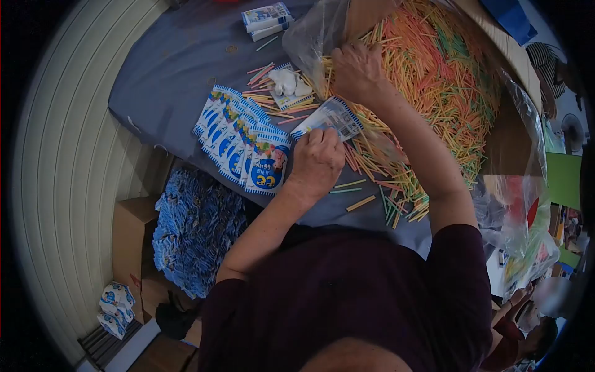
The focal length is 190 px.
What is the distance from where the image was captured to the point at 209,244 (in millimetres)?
535

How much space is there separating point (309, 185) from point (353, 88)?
174 mm

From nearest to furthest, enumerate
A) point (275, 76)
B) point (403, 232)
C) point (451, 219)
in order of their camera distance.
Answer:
1. point (451, 219)
2. point (275, 76)
3. point (403, 232)

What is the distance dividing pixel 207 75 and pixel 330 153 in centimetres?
32.8

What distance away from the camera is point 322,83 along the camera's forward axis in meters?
0.319

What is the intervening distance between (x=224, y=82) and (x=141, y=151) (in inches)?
24.49

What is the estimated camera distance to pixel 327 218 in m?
0.352

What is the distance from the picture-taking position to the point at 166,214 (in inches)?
20.12

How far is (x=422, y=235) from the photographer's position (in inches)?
14.41

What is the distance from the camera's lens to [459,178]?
22.6 cm

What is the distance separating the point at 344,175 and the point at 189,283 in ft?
2.108

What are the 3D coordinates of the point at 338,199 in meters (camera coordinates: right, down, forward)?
(0.063, 0.020, 0.356)

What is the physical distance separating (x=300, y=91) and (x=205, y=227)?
0.481 m

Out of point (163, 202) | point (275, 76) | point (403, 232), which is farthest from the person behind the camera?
point (163, 202)

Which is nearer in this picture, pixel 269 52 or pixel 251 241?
pixel 251 241

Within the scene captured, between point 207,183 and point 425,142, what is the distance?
22.03 inches

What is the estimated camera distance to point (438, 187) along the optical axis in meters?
0.244

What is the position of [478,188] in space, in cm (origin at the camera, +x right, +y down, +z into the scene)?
(49.3, 0.1, 37.1)

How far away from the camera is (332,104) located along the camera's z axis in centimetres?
33.1

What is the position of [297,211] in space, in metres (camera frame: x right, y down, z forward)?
(-0.011, 0.035, 0.294)

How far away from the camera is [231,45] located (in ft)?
1.100

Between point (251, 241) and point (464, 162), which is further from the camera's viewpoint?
point (464, 162)
